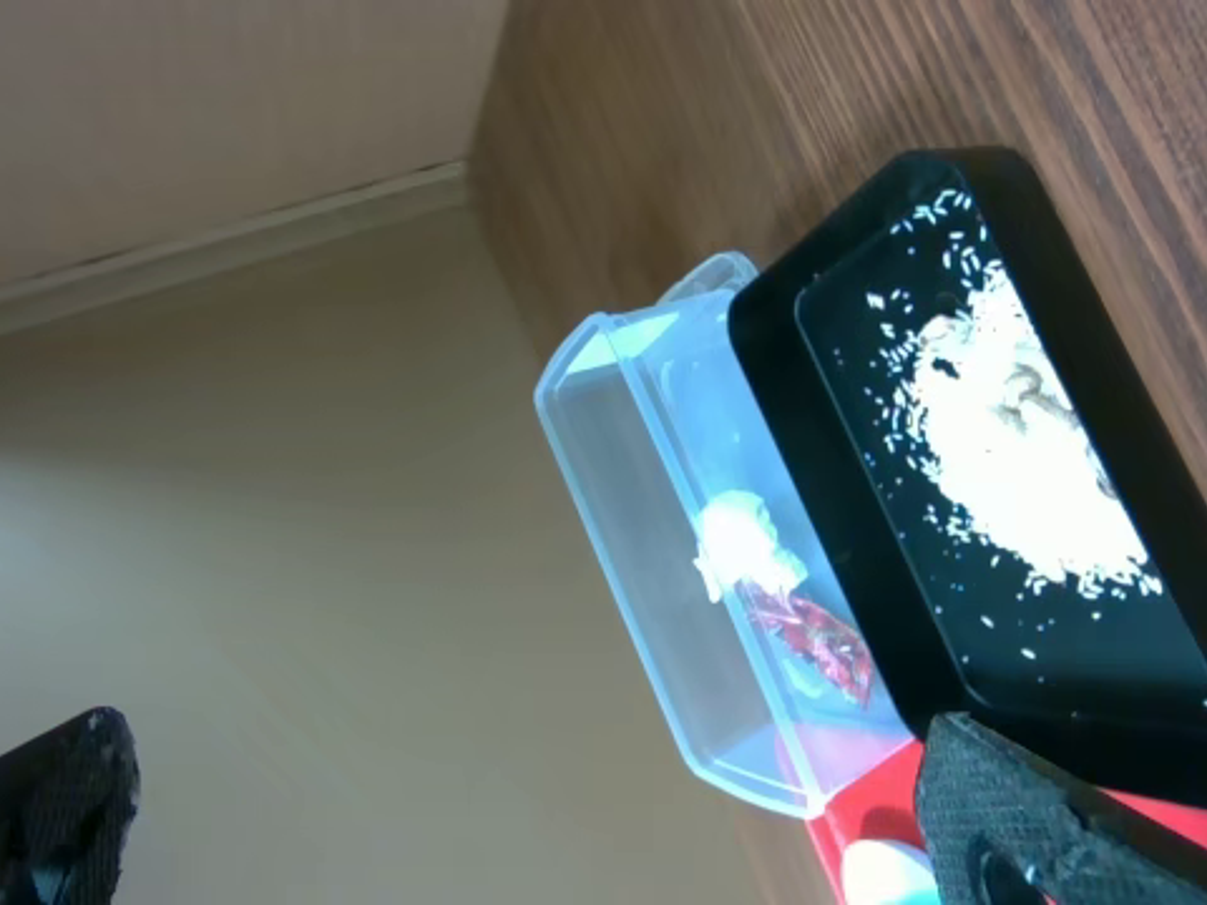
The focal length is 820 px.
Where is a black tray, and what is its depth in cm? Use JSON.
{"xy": [1122, 669], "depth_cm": 35.0}
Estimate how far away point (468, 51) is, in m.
0.732
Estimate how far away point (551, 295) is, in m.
0.820
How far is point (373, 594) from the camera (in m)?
0.813
